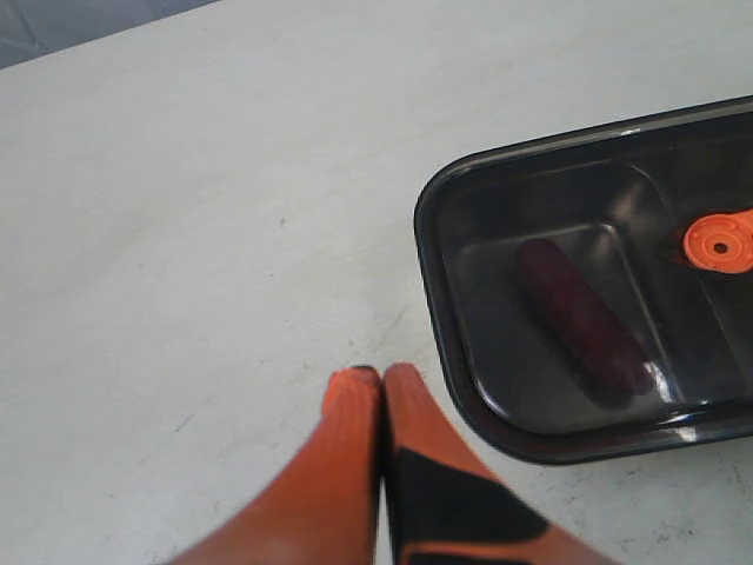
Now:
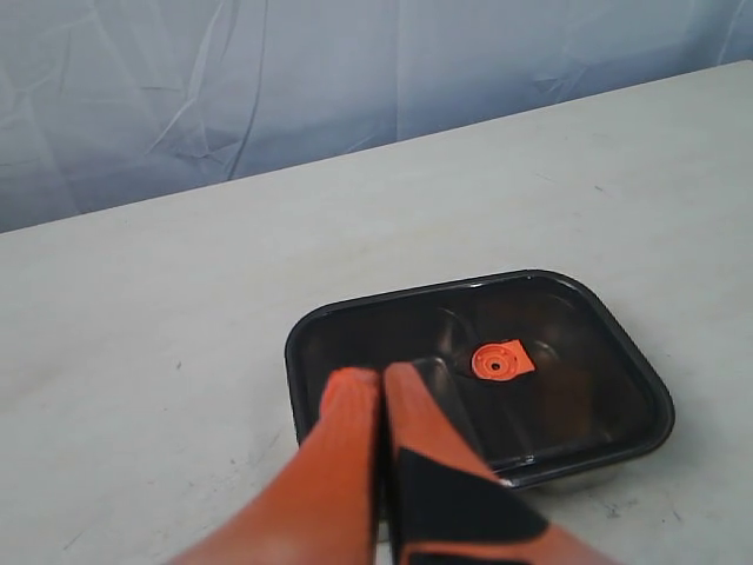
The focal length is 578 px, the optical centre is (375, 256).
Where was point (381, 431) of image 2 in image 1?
on the gripper
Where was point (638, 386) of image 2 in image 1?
out of view
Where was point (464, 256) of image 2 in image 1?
[647, 71]
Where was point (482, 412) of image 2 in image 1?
[671, 302]
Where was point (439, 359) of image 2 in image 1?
[608, 227]
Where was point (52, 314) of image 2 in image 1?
[136, 153]
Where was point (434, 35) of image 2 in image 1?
out of view
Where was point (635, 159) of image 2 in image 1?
out of view
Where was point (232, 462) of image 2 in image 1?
[350, 343]
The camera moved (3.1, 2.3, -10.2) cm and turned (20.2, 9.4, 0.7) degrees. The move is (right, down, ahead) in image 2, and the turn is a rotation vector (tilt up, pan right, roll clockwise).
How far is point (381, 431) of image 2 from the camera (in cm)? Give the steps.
Same point in image 1: it moves with the camera, so can't triangulate
Depth by eye ≈ 9.9 cm
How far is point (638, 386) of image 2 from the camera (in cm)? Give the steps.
Same point in image 1: out of view, so can't triangulate
Depth by eye ≈ 35.9 cm
